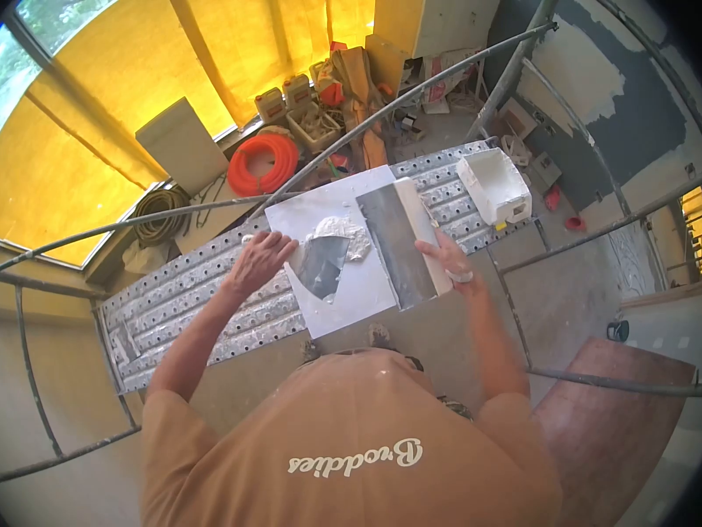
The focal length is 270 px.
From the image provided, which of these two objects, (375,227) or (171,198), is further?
(171,198)

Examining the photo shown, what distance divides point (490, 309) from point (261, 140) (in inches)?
58.47

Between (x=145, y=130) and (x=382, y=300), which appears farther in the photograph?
(x=145, y=130)

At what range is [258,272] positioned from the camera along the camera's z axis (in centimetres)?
49.8

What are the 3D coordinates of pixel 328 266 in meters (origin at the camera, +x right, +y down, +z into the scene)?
(-0.044, 0.007, 0.542)

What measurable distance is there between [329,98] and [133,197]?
1466 millimetres

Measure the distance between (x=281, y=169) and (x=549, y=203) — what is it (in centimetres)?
192.8

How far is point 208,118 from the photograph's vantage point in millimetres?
1258

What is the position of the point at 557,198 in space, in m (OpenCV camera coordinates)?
(1.643, -0.526, 1.621)

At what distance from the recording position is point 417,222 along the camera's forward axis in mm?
530

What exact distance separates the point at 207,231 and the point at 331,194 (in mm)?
1083

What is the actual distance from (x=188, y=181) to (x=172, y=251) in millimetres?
549

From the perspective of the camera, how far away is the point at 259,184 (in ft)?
4.594

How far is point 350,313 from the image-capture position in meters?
0.744

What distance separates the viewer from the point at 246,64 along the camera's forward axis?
1.126 meters

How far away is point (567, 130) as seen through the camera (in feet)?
4.219

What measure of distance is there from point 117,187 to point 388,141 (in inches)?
70.57

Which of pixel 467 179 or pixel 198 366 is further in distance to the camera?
pixel 467 179

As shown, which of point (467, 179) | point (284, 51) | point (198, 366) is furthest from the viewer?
point (284, 51)

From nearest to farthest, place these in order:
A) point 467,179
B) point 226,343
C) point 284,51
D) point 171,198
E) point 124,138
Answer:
point 226,343
point 467,179
point 124,138
point 284,51
point 171,198

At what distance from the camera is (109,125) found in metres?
0.838

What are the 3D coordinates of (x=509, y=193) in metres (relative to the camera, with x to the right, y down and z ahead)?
(0.567, -0.252, 0.821)

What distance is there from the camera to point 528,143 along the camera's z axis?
5.692 ft
